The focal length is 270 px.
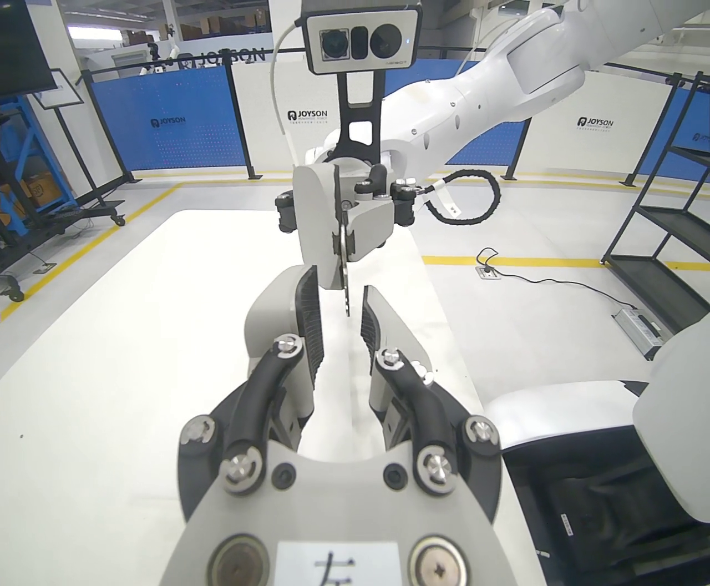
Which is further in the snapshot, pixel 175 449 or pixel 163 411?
pixel 163 411

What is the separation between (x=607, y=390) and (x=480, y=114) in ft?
2.527

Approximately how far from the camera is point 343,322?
388 mm

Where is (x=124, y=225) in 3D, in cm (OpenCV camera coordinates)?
(-189.0, -58.3, 218.0)

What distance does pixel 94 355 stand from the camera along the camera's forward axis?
0.326 m

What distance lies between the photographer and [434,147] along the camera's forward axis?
308 mm

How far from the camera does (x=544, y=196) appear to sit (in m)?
2.576

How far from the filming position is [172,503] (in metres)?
0.215

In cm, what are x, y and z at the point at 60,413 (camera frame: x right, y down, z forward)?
(-31.3, 13.1, 26.6)

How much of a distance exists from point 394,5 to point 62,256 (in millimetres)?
2703

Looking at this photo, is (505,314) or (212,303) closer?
(212,303)

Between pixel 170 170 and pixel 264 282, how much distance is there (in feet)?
12.038

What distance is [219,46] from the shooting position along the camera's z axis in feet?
9.209

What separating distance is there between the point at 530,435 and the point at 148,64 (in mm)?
4034

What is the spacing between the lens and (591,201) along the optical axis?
2499 millimetres

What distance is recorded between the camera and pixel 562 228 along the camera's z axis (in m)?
2.052

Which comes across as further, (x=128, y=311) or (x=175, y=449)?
(x=128, y=311)
